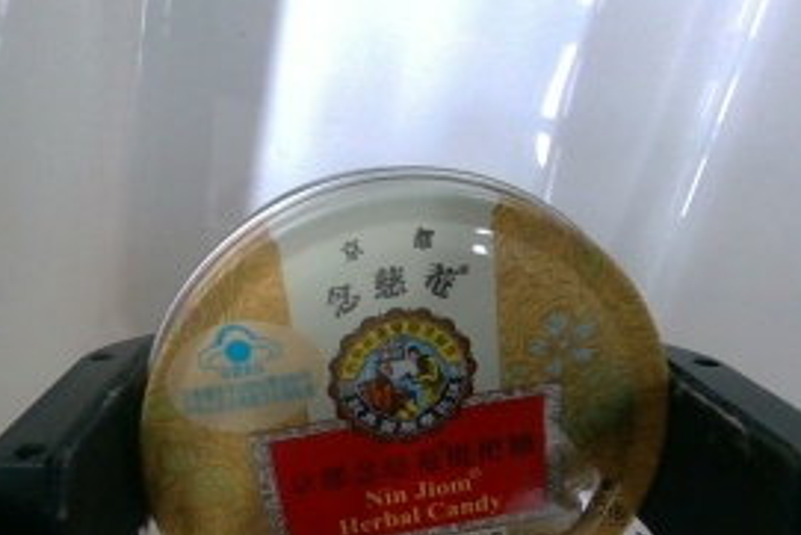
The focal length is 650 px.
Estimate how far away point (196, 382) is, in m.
0.078
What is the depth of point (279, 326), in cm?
7.6
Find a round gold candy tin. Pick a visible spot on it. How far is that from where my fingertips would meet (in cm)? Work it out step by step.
Where the fingertips would meet: pixel (377, 385), depth ≈ 11.2 cm
Round gold candy tin: pixel (403, 418), depth ≈ 8.1 cm
Ahead = object depth - fingertip depth = 8.1 - 11.2 = -3.1 cm
Right of the fingertips ≈ 0.1 cm
Down from the fingertips ≈ 0.2 cm
Total distance = √(ahead² + right² + down²) = √((-3.1)² + 0.1² + 0.2²) = 3.1 cm
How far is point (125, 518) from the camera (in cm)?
8.3
